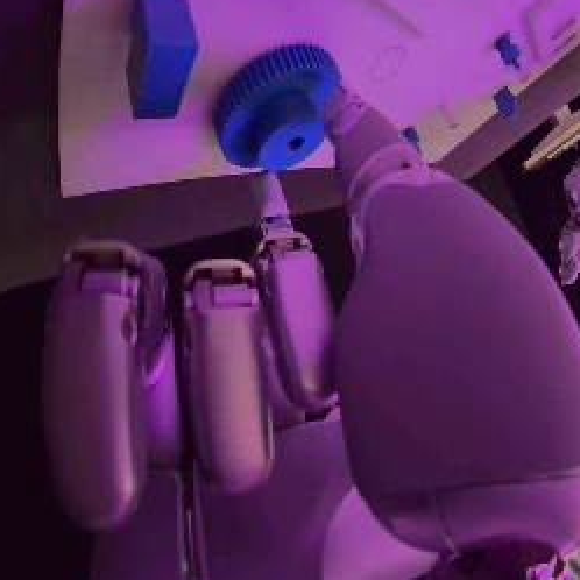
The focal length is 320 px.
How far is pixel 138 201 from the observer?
16.0 cm

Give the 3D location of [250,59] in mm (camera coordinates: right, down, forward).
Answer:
(-17, -68, 104)

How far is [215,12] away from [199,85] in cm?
2.8

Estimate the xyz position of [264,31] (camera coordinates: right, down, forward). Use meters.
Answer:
(-0.012, -0.071, 0.095)

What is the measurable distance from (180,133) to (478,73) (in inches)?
8.26

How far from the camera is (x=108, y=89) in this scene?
0.089m

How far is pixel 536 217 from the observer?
2044mm

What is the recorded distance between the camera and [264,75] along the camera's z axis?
10.3 cm

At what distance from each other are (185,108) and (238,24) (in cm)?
3.7

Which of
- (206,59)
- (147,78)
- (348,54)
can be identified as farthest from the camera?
(348,54)

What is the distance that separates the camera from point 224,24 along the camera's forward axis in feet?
0.282

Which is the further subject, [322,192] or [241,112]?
[322,192]

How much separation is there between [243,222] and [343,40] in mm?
162

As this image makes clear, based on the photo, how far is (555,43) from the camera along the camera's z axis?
158 millimetres

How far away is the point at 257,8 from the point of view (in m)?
0.085

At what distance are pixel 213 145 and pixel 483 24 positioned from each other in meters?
0.161

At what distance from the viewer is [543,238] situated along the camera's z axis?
2017 mm

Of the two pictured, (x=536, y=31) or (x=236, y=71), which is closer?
(x=236, y=71)

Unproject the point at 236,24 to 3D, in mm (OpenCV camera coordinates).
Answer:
(-20, -68, 87)

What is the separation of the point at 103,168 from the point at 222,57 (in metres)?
0.067

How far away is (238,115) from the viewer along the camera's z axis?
11.2cm

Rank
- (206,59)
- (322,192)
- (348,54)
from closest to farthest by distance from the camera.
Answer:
(206,59) → (348,54) → (322,192)

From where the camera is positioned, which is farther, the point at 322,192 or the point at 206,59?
the point at 322,192
